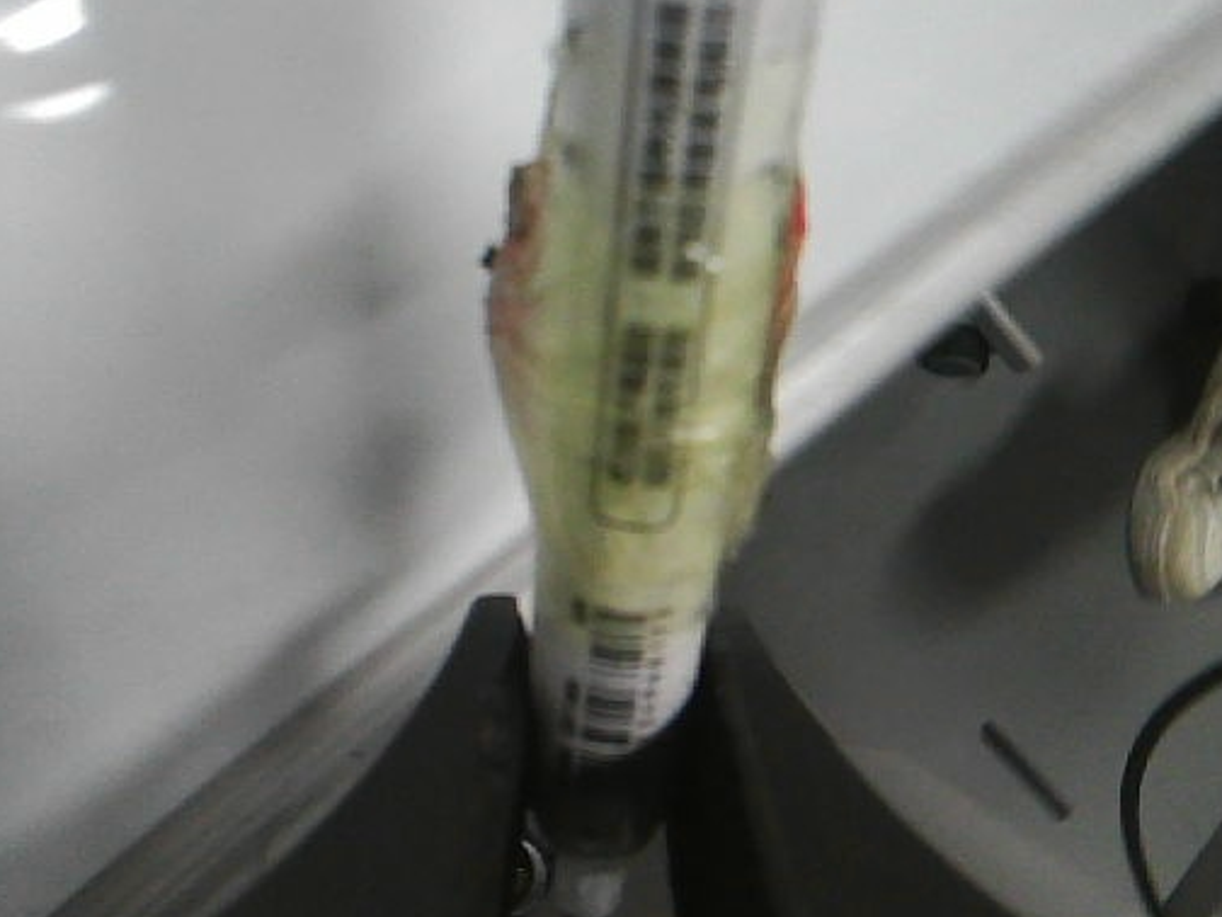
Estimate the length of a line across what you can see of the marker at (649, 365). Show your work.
Physical size: about 1.9 cm
Edge pixels: (490, 348), (775, 380)
Size in pixels = sqrt((775 - 490)^2 + (380 - 348)^2) = 287 px
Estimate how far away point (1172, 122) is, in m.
0.215
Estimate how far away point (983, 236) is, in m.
0.196
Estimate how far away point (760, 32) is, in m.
0.064
